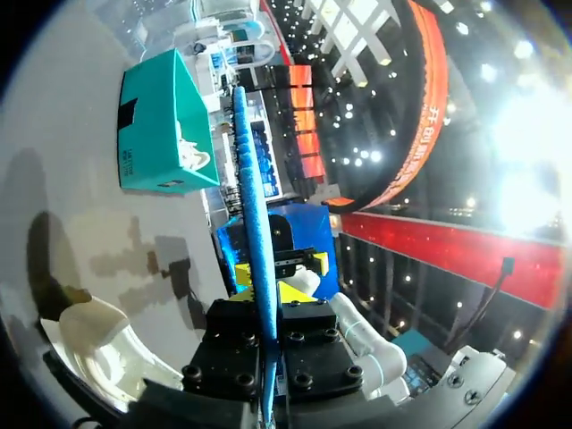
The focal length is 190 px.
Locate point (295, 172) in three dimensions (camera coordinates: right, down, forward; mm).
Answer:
(559, -1509, 6832)

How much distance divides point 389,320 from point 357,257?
2865 millimetres

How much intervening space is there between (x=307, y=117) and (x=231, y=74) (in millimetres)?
3302

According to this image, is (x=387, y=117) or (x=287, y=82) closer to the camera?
(x=387, y=117)

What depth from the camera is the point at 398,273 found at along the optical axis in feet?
16.307

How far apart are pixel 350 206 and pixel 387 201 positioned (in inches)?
47.91

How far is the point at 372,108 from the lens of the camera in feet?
14.280

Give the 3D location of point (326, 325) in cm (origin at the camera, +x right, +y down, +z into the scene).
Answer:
(1.8, 4.4, 6.4)

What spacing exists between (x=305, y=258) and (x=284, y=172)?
21.843 ft

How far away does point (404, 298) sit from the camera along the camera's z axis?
183.48 inches

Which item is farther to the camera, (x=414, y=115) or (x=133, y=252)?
(x=414, y=115)

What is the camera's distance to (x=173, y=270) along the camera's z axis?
16.82 inches

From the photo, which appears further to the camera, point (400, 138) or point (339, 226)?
point (339, 226)

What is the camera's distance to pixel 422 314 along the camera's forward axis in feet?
12.743

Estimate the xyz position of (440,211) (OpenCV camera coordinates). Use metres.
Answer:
(3.815, -0.063, 3.313)

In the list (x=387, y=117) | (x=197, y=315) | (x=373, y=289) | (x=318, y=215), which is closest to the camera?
(x=197, y=315)

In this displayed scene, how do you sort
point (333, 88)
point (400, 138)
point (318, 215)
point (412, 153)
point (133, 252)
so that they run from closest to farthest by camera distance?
1. point (133, 252)
2. point (318, 215)
3. point (412, 153)
4. point (400, 138)
5. point (333, 88)

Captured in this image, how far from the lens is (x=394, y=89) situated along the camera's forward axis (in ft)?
11.081

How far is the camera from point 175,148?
27.0cm

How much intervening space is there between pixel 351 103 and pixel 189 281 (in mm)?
6481

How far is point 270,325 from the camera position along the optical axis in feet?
0.211

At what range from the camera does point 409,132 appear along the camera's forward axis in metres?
3.065

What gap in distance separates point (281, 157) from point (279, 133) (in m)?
0.931
